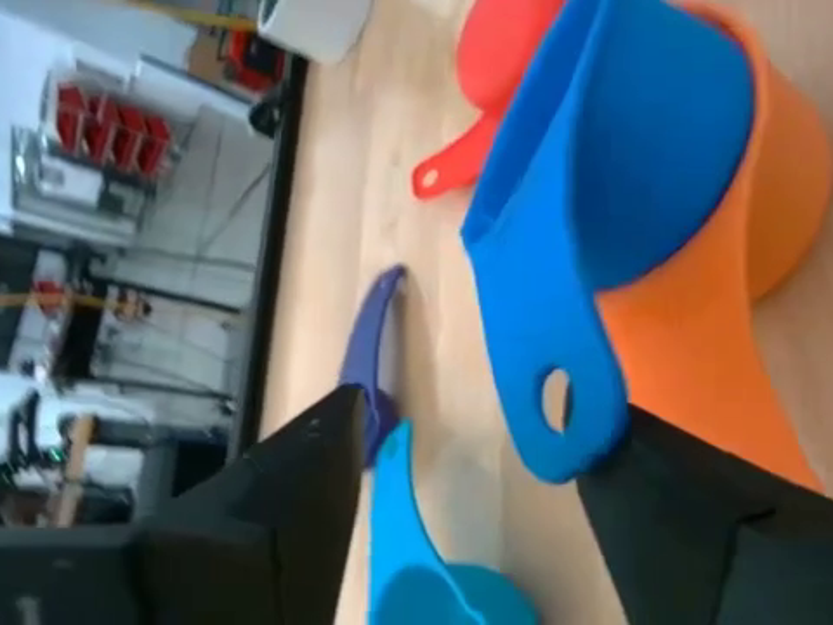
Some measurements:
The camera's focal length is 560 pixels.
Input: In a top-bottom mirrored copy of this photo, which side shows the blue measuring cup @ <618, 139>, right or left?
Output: right
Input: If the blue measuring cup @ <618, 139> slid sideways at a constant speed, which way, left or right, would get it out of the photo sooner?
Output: right
